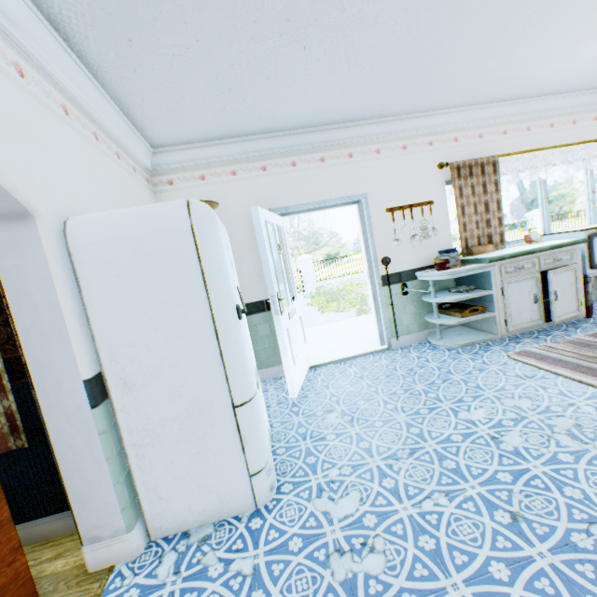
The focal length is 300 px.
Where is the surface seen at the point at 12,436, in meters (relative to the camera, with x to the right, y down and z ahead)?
(-1.79, 0.86, 1.87)

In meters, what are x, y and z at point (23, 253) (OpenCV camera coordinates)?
(-1.43, -0.24, 1.55)

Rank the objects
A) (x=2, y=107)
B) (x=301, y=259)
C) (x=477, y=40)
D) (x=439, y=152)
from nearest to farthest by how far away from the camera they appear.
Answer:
(x=2, y=107) → (x=477, y=40) → (x=439, y=152) → (x=301, y=259)

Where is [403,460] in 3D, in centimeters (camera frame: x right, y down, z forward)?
(76, 116, 215)

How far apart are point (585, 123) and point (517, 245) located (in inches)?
85.2

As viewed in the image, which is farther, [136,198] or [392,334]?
[392,334]

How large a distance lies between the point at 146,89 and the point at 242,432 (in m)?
2.85

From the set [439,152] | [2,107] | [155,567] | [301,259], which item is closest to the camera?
[2,107]

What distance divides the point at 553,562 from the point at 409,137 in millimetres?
4531

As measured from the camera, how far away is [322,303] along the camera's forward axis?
13.7 meters

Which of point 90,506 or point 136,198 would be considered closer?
point 90,506

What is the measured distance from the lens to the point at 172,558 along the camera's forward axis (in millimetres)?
1729

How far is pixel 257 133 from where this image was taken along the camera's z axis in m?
3.75

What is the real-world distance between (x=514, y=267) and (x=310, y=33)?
3522mm

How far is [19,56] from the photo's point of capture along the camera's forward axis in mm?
1637

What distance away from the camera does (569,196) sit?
2292 inches

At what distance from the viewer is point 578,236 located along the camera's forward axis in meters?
4.08

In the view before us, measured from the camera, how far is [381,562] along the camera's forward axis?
1.49 meters

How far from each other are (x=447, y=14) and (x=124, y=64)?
8.23 ft

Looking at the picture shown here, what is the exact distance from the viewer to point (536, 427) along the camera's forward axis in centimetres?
222

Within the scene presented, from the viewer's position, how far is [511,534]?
149 centimetres

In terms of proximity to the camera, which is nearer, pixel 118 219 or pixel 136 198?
pixel 118 219

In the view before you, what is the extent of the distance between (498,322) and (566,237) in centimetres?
172
